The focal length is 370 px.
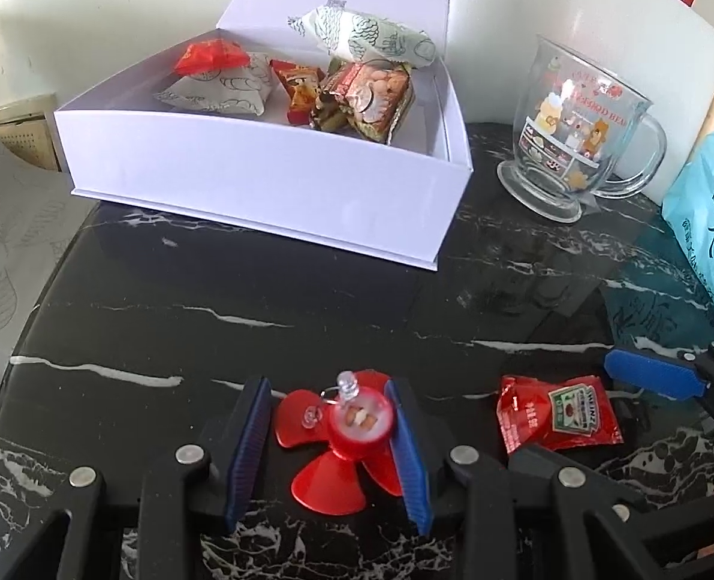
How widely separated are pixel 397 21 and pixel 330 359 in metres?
0.324

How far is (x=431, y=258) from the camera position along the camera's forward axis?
0.590 feet

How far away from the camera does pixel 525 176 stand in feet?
0.800

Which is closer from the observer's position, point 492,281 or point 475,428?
point 475,428

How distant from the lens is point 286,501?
106 millimetres

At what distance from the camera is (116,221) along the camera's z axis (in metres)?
0.172

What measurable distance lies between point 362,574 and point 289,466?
46 millimetres

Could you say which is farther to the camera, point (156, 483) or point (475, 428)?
point (475, 428)

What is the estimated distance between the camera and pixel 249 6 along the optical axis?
11.08 inches

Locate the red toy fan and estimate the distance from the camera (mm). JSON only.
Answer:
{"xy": [340, 443], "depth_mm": 98}

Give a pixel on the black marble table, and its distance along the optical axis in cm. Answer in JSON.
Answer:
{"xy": [280, 290], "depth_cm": 16.1}

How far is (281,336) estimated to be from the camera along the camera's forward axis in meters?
0.146

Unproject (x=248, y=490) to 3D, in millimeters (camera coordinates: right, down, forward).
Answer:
(-25, 49, 77)

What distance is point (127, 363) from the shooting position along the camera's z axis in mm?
124

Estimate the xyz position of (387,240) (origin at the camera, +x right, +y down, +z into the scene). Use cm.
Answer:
(1.5, -2.4, 17.6)

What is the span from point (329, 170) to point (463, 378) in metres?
0.105

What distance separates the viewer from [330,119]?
0.241m

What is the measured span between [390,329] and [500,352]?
0.174 feet

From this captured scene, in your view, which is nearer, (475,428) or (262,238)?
(475,428)
